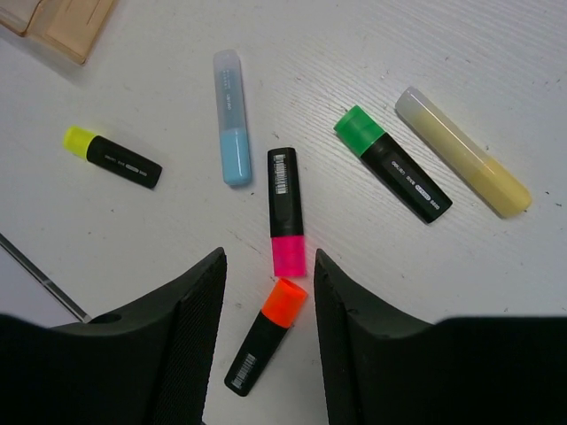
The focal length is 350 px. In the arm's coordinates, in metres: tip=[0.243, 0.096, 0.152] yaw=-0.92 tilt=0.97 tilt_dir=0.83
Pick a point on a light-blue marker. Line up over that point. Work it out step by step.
Light-blue marker: at (236, 173)
Where the gripper would land: (319, 248)
Error right in the image ≈ -0.066 m
Error up in the image ≈ 0.062 m
Image right, in the arm's axes = (cos(yaw), sin(yaw)) = (cos(-0.92), sin(-0.92)) = (0.606, -0.796)
Image up, in the arm's axes = (-sin(yaw), cos(yaw)) = (0.796, 0.606)
Move = error right × image right + error up × image up = -0.066 × (0.606, -0.796) + 0.062 × (0.796, 0.606) = (0.009, 0.090) m
New position = tip + move = (0.243, 0.096) + (0.009, 0.090) = (0.252, 0.186) m
Distance to move = √(0.009² + 0.090²) = 0.090 m
Already lined up (within 0.02 m)? 0.090 ≥ 0.02, so no
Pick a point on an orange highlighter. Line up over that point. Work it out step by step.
Orange highlighter: at (278, 313)
Where the gripper would land: (319, 248)
Error right in the image ≈ -0.030 m
Error up in the image ≈ -0.053 m
Image right, in the arm's axes = (cos(yaw), sin(yaw)) = (cos(-0.92), sin(-0.92)) = (0.606, -0.796)
Image up, in the arm's axes = (-sin(yaw), cos(yaw)) = (0.796, 0.606)
Move = error right × image right + error up × image up = -0.030 × (0.606, -0.796) + (-0.053) × (0.796, 0.606) = (-0.060, -0.008) m
New position = tip + move = (0.243, 0.096) + (-0.060, -0.008) = (0.183, 0.088) m
Distance to move = √((-0.060)² + (-0.008)²) = 0.061 m
Already lined up (within 0.02 m)? 0.061 ≥ 0.02, so no
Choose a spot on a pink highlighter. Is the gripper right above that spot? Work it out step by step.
Pink highlighter: at (286, 217)
Where the gripper would land: (319, 248)
Error right in the image ≈ -0.024 m
Error up in the image ≈ 0.025 m
Image right, in the arm's axes = (cos(yaw), sin(yaw)) = (cos(-0.92), sin(-0.92)) = (0.606, -0.796)
Image up, in the arm's axes = (-sin(yaw), cos(yaw)) = (0.796, 0.606)
Move = error right × image right + error up × image up = -0.024 × (0.606, -0.796) + 0.025 × (0.796, 0.606) = (0.005, 0.034) m
New position = tip + move = (0.243, 0.096) + (0.005, 0.034) = (0.248, 0.130) m
Distance to move = √(0.005² + 0.034²) = 0.034 m
Lined up (within 0.02 m)? 0.034 ≥ 0.02, so no
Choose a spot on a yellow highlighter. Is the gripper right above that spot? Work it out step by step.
Yellow highlighter: at (489, 179)
Where the gripper would land: (319, 248)
Error right in the image ≈ 0.124 m
Error up in the image ≈ 0.050 m
Image right, in the arm's axes = (cos(yaw), sin(yaw)) = (cos(-0.92), sin(-0.92)) = (0.606, -0.796)
Image up, in the arm's axes = (-sin(yaw), cos(yaw)) = (0.796, 0.606)
Move = error right × image right + error up × image up = 0.124 × (0.606, -0.796) + 0.050 × (0.796, 0.606) = (0.115, -0.068) m
New position = tip + move = (0.243, 0.096) + (0.115, -0.068) = (0.358, 0.028) m
Distance to move = √(0.115² + (-0.068)²) = 0.134 m
Lined up (within 0.02 m)? 0.134 ≥ 0.02, so no
